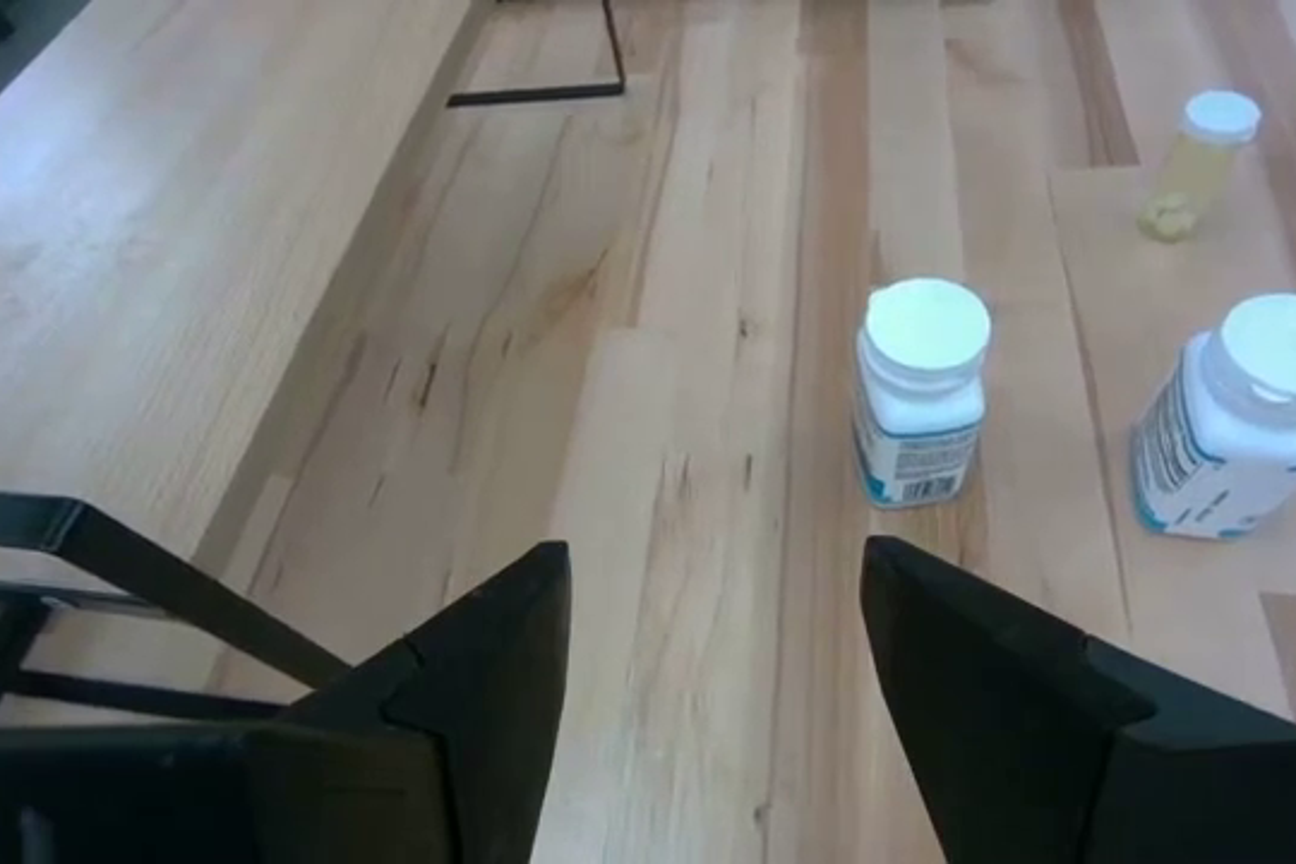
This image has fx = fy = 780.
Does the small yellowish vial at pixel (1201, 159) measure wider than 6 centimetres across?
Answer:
no
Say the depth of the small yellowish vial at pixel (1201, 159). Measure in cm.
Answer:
31.9
